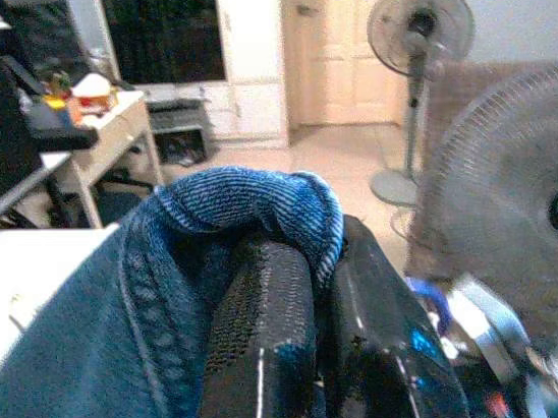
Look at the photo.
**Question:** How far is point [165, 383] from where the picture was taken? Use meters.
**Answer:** 0.093 m or so.

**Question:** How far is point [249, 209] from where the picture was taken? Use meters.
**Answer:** 0.082 m or so.

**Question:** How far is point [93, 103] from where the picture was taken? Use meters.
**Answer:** 1.324 m or so.

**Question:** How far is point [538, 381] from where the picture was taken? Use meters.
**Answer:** 0.242 m or so.

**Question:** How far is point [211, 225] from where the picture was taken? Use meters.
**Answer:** 0.087 m or so.

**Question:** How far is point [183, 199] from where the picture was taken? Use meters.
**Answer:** 0.089 m or so.

